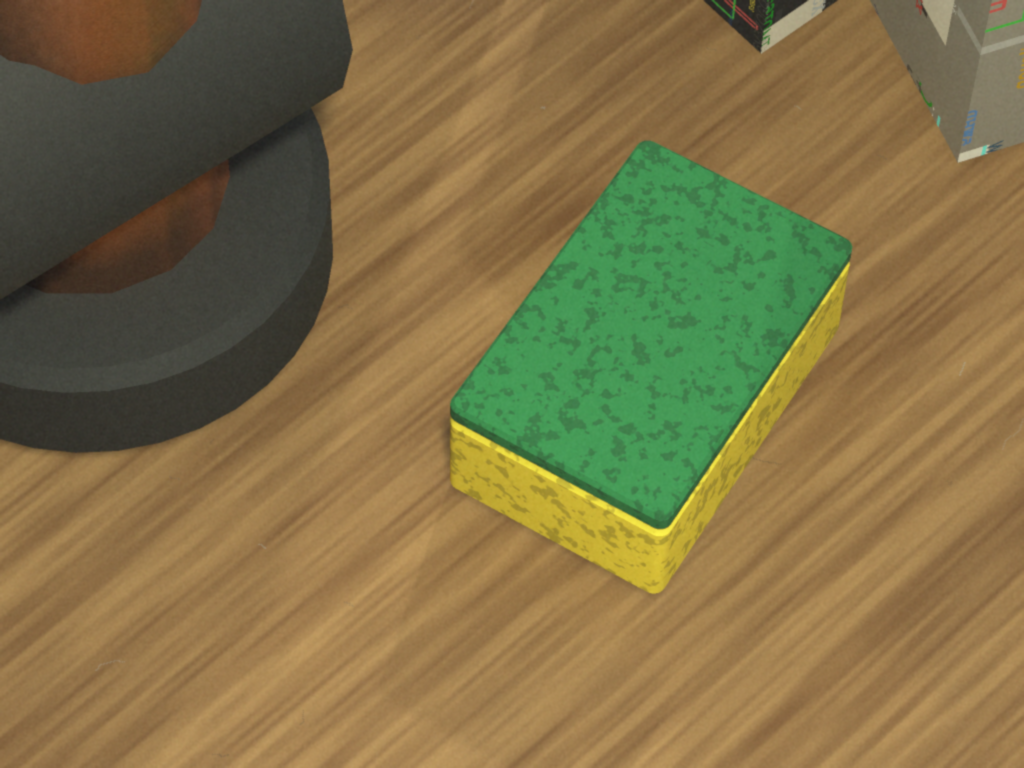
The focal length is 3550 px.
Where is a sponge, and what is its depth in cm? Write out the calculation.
Pixel: (648, 365)
Edges: (533, 529), (758, 195)
Size in the image = sqrt((758 - 533)^2 + (529 - 195)^2) = 403 px
Actual size ≈ 9.5 cm
Distance from the camera = focal length * actual size / size in the image = 3550 * 9.5 / 403 = 83.7 cm
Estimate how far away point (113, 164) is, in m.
0.759
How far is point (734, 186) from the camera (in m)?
0.836
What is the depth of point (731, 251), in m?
0.826
